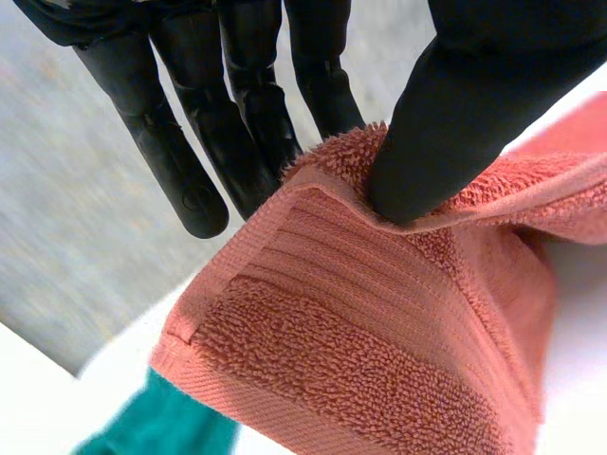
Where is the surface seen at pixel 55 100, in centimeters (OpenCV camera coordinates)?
(-37.9, -19.9, 56.2)

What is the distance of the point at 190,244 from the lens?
0.701 m

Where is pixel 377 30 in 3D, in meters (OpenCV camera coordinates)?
(0.150, -0.409, 0.756)

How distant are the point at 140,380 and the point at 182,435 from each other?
0.216 metres

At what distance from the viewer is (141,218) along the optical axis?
0.655m

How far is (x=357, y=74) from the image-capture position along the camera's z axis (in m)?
0.761

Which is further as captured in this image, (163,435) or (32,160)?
(32,160)

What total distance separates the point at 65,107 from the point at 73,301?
0.323 meters

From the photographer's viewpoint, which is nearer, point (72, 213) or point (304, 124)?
point (72, 213)

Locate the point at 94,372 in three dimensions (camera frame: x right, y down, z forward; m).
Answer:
(-0.357, 0.240, 0.626)

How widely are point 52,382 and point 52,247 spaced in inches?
8.50

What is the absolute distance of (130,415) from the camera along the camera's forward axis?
389mm

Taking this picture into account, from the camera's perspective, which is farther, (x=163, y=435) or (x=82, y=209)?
(x=82, y=209)

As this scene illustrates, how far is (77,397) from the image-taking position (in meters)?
0.589

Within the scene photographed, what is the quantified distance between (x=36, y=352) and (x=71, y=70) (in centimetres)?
45.8

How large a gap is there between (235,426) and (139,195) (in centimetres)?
44.2

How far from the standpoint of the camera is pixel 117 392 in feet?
1.741

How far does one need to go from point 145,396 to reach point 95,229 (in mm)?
336

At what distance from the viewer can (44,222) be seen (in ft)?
1.949

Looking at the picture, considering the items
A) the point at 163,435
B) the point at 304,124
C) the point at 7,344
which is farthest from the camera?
the point at 304,124

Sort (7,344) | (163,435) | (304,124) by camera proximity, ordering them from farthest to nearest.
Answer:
(304,124), (7,344), (163,435)

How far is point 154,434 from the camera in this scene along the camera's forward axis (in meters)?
0.355

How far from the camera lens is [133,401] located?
0.412 m
